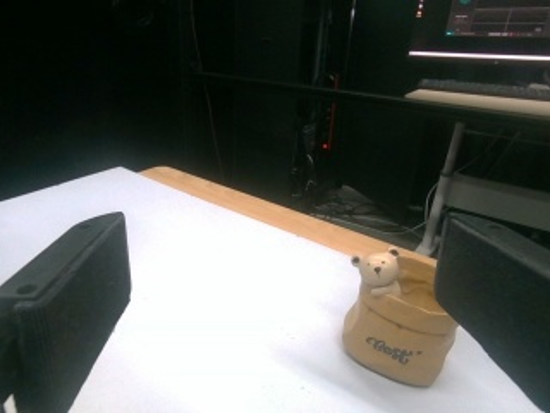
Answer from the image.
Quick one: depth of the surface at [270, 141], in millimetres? 1627 millimetres.
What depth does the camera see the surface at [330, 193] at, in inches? 88.4 inches.
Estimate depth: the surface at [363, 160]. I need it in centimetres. 205.7 centimetres.
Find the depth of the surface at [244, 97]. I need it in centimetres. 152.5 centimetres.
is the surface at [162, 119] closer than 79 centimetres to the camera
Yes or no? No.
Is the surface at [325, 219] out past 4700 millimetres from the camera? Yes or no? No.
